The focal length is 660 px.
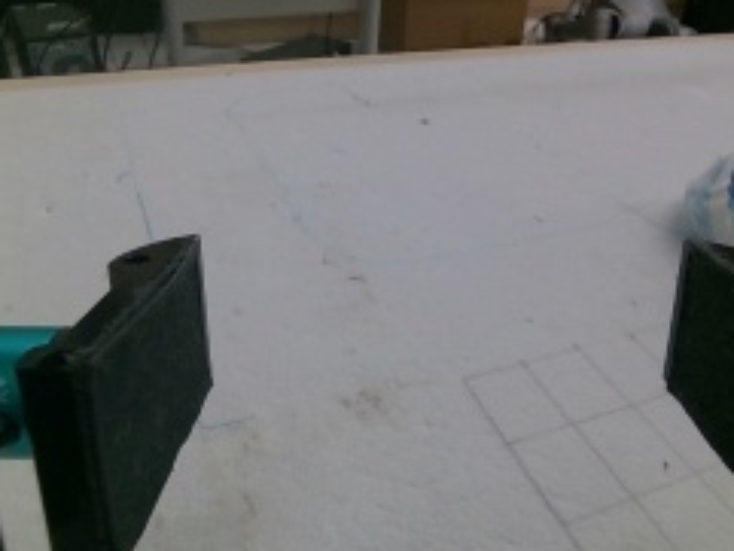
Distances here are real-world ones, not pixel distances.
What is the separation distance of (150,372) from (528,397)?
122 mm

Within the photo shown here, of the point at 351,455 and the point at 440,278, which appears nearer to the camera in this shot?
the point at 351,455

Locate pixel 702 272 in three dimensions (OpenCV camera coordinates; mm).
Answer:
(45, 0, 88)

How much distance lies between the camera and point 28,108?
1.043 feet

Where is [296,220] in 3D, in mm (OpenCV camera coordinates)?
(-26, -21, 246)

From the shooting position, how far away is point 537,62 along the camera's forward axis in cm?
43.3

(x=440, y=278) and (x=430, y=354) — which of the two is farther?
(x=440, y=278)

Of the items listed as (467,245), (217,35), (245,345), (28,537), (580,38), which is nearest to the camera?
(28,537)

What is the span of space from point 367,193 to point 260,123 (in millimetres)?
86

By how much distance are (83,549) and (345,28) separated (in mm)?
2214

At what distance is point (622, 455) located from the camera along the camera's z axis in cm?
16.3

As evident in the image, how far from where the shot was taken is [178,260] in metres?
0.089

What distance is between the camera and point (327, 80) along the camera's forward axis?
37.6 cm

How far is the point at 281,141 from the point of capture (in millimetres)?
304

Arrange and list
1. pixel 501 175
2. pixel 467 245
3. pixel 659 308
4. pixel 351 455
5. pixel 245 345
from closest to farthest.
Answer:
pixel 351 455
pixel 245 345
pixel 659 308
pixel 467 245
pixel 501 175

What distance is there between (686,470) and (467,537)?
5.9cm

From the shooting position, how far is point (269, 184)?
268 mm

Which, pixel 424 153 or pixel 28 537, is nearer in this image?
pixel 28 537

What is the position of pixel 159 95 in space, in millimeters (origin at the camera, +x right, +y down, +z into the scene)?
(-109, -95, 344)

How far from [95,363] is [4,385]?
0.049 ft

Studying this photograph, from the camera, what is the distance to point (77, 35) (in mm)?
1425

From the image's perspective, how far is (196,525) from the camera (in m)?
0.140

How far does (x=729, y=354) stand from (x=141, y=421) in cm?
7.2
